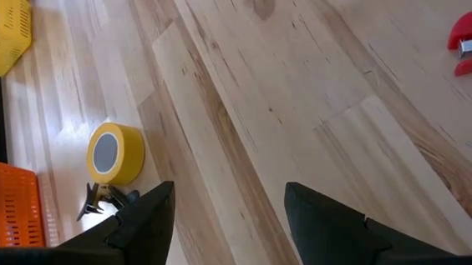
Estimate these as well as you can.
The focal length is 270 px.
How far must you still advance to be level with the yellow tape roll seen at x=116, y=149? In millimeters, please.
144 mm.
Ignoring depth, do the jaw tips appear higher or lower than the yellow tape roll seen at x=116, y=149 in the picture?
Lower.
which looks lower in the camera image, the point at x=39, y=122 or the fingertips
The fingertips.
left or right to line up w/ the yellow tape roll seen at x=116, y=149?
Left.
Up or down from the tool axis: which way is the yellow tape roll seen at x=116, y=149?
Down.
